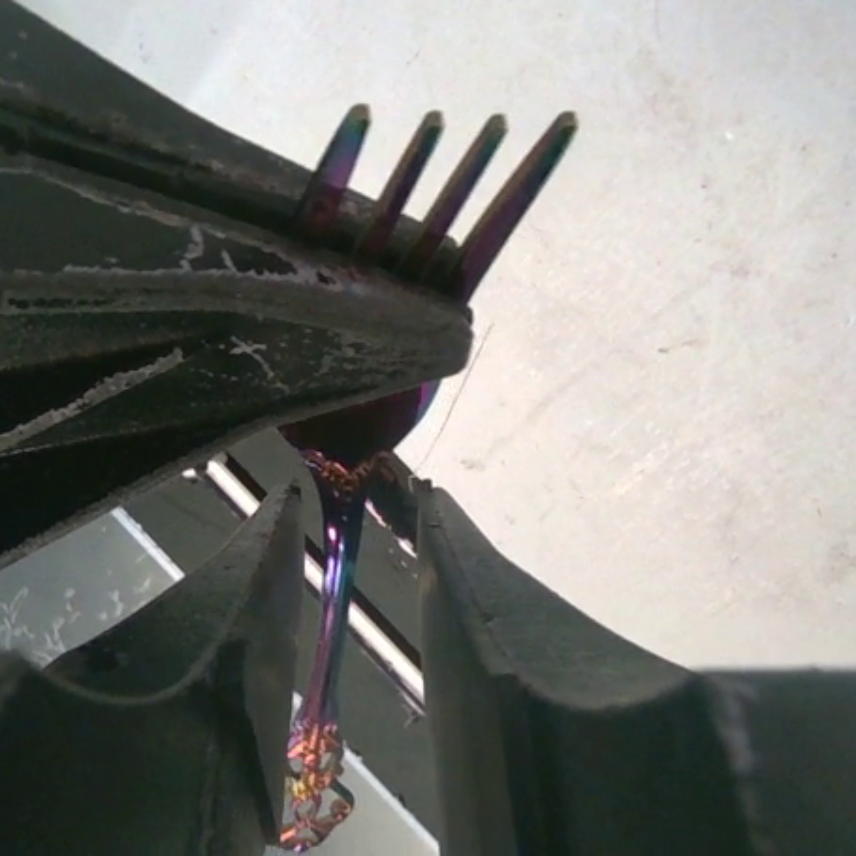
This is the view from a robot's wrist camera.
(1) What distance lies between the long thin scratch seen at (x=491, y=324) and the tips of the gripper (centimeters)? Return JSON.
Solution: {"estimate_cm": 16.8}
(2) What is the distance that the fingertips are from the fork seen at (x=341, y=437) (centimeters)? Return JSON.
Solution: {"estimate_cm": 3.0}
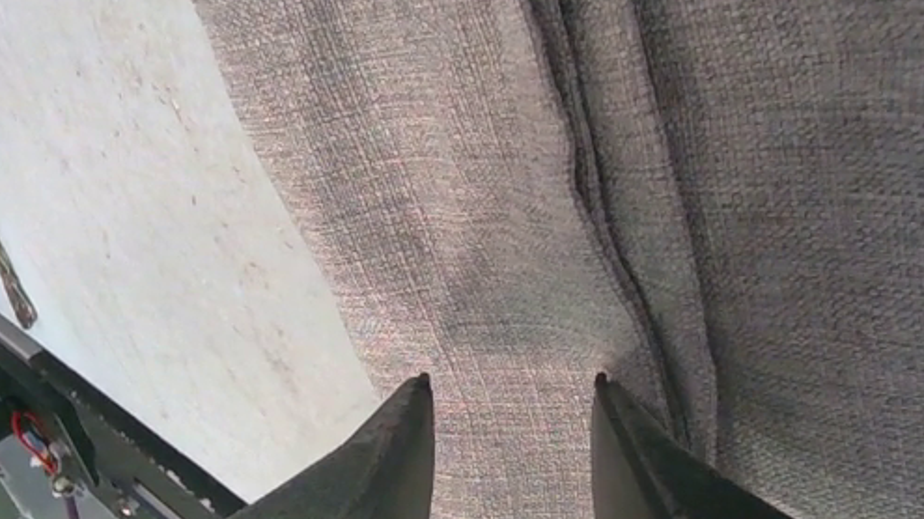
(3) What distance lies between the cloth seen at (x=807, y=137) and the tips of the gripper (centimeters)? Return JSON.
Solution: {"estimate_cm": 7.3}
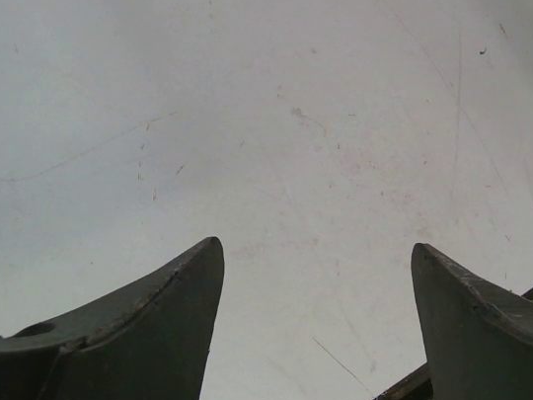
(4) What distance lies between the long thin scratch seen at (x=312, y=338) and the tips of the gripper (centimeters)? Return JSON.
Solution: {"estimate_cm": 24.6}
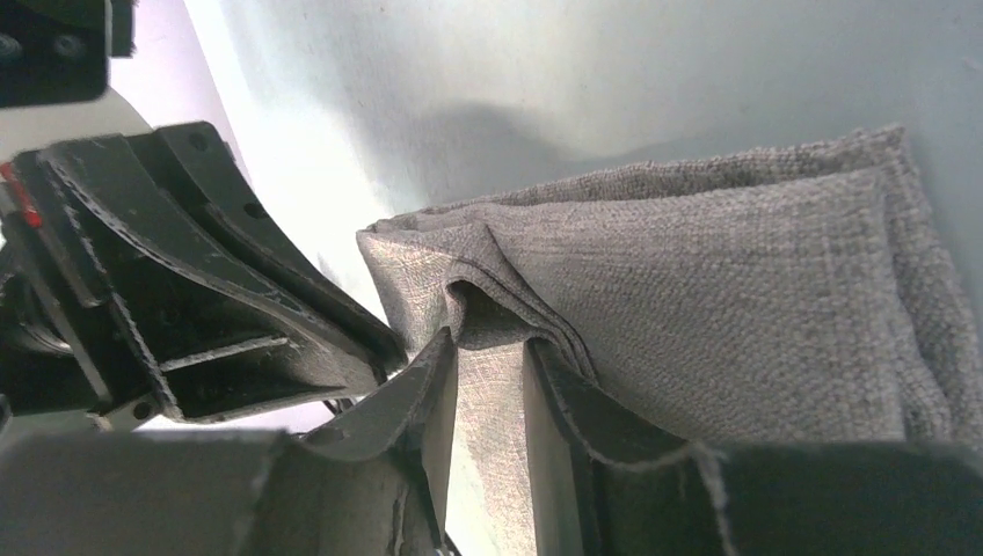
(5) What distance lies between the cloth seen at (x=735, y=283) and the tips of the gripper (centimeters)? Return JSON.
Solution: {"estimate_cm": 8.2}
